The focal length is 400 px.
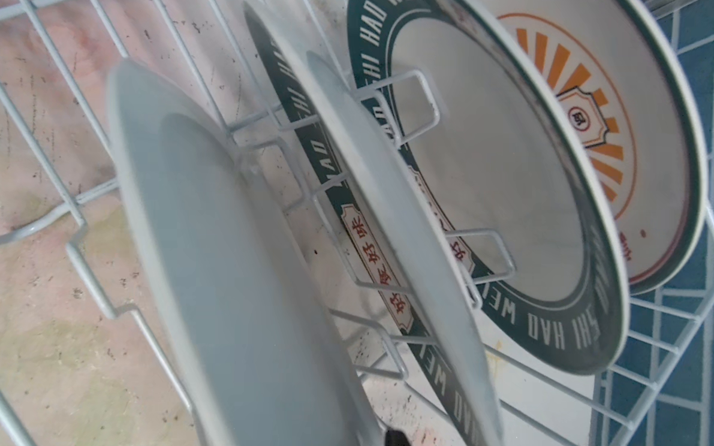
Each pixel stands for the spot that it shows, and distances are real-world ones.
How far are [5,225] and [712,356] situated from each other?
1.676ft

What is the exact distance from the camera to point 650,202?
0.159 metres

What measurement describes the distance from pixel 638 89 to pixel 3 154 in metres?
0.262

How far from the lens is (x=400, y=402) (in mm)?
268

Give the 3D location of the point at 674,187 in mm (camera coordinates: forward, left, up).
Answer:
(148, -111, 12)

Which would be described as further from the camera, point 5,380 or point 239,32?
point 239,32

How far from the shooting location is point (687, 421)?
1.194 feet

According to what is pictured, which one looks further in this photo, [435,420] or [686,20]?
[686,20]

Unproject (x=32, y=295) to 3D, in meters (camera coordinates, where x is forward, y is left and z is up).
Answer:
(0.180, 0.150, -0.031)

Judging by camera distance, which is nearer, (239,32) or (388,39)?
(388,39)

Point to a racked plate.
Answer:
(229,282)

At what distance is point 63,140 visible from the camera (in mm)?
191

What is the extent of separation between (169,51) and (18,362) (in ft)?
0.524

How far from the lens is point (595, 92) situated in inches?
6.25

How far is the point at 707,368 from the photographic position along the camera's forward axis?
14.24 inches

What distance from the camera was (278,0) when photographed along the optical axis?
0.814ft

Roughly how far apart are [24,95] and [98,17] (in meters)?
0.051

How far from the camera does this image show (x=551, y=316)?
0.559 ft
